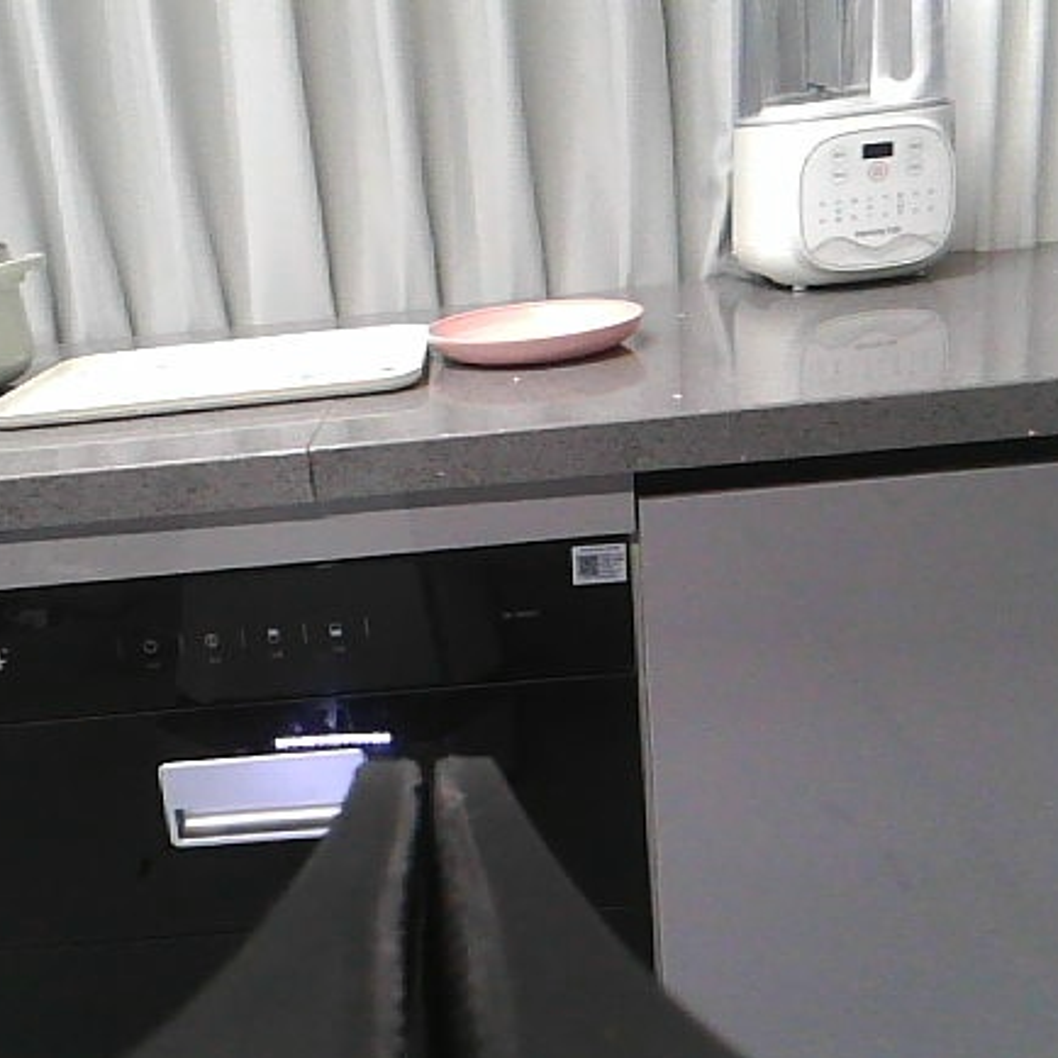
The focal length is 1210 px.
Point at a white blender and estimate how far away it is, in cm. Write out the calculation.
Pixel: (844, 135)
Edges: (734, 145), (951, 145)
Size in the image = 951 - 734 = 217 px
Real size ~ 21.0 cm
Depth = focal length * real size / size in the image = 1210 * 21.0 / 217 = 117.1 cm
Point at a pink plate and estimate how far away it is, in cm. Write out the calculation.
Pixel: (469, 340)
Edges: (430, 342), (636, 323)
Size in the image = sqrt((636 - 430)**2 + (342 - 323)**2) = 207 px
Real size ~ 18.2 cm
Depth = focal length * real size / size in the image = 1210 * 18.2 / 207 = 106.4 cm
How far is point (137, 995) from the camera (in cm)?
100.2
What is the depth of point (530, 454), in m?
0.846
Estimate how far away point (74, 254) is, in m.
1.450
